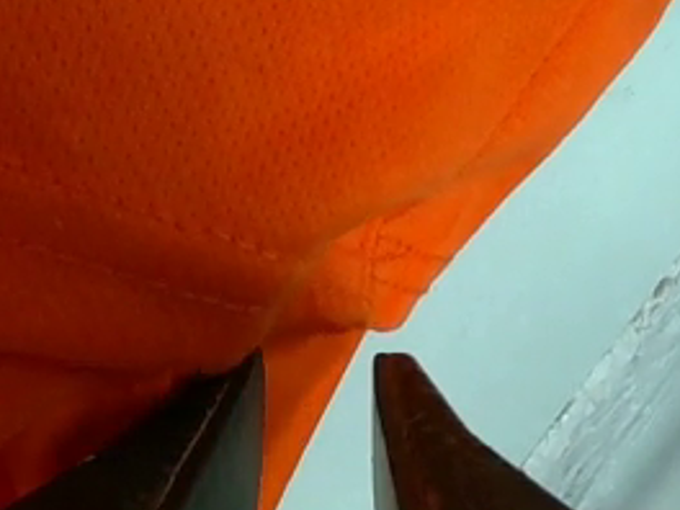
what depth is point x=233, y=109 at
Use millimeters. About 109 mm.
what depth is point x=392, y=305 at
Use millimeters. About 166 mm.
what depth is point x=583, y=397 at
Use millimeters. About 355 mm.
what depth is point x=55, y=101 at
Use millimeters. About 100 mm.
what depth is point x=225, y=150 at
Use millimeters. About 110 mm.
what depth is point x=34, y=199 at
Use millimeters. About 103 mm.
